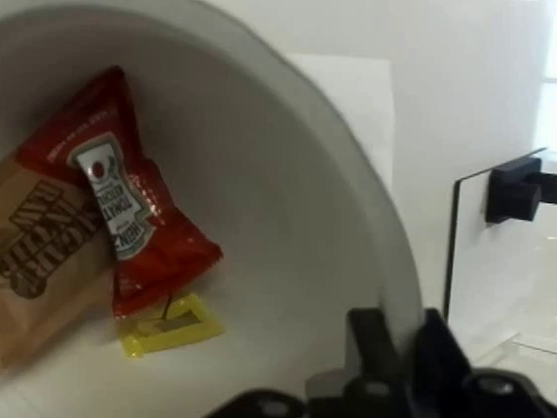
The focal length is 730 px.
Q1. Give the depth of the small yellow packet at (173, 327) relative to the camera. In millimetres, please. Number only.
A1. 227

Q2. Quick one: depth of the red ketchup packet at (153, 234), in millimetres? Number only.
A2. 216

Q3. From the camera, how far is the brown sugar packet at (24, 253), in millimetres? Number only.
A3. 217

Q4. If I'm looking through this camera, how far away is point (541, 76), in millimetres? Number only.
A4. 852

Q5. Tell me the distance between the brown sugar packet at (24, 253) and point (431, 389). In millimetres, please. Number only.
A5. 132

